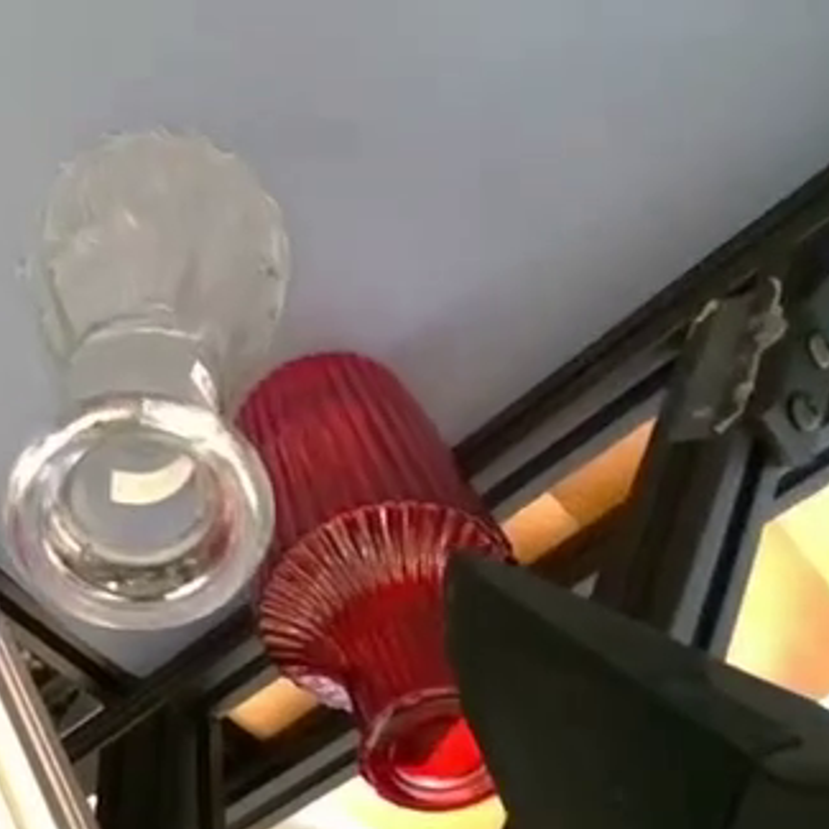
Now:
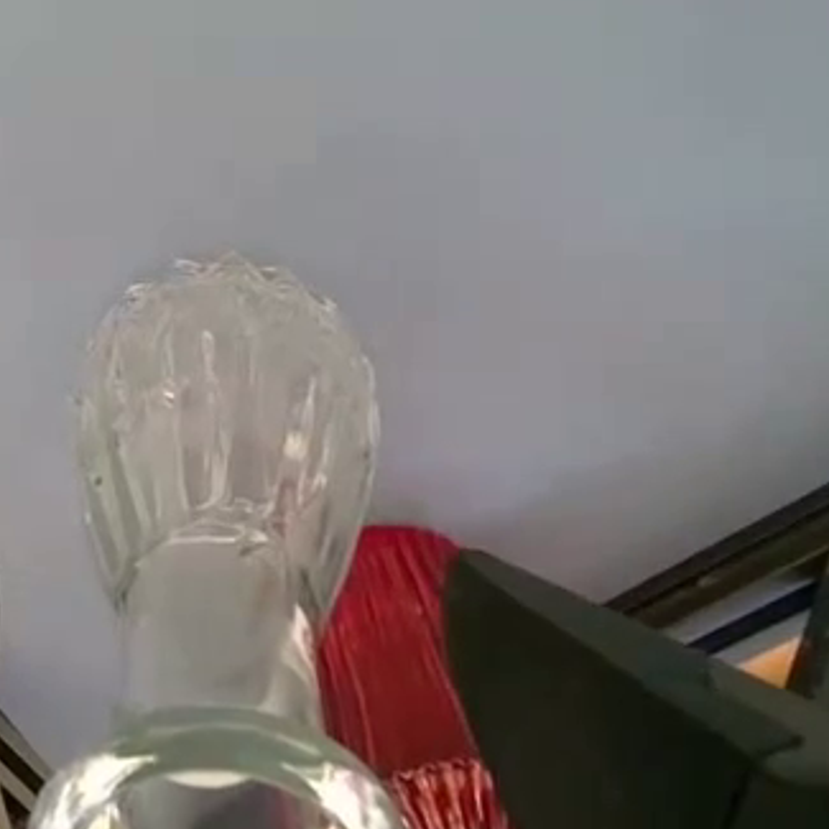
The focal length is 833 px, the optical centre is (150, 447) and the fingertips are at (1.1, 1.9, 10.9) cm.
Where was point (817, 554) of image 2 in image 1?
[680, 326]
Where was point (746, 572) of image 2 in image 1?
[624, 354]
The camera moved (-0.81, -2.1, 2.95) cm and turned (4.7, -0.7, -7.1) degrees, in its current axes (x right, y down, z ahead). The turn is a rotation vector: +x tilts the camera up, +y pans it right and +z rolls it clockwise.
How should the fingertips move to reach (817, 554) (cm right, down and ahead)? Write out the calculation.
In image 1: (680, 326)
Lens distortion: small
Corrected for the turn = (680, 326) rotated by (-4.7, 0.7, 7.1) degrees = (698, 461)
Disparity in x = 698 - 817 = -119 px
Pixels from centre = 698 - 150 = 548 px
Depth = (focal length × move right - pixels from centre × move ahead) / disparity = (833 × (-0.81) - 548 × 2.95) / (-119) = (-674.73 - 1616.6) / (-119) = -2291.33 / (-119) = 19.3 cm
Right of the camera ≈ 15.7 cm
Down from the camera ≈ 2.5 cm
From the fingertips = (right, down, depth) - fingertips = (15.7, 2.5, 19.3) - (1.1, 1.9, 10.9) = (14.6, 0.6, 8.4) cm
Between the fingers? no
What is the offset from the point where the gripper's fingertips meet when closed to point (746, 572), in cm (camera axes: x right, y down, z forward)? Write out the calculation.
In image 1: (624, 354)
Lens distortion: small
Corrected for the turn = (624, 354) rotated by (-4.7, 0.7, 7.1) degrees = (640, 482)
Disparity in x = 640 - 746 = -106 px
Pixels from centre = 640 - 150 = 490 px
Depth = (focal length × move right - pixels from centre × move ahead) / disparity = (833 × (-0.81) - 490 × 2.95) / (-106) = (-674.73 - 1445.5) / (-106) = -2120.23 / (-106) = 20.0 cm
Right of the camera ≈ 14.5 cm
Down from the camera ≈ 3.1 cm
From the fingertips = (right, down, depth) - fingertips = (14.5, 3.1, 20.0) - (1.1, 1.9, 10.9) = (13.4, 1.2, 9.1) cm
Between the fingers? no
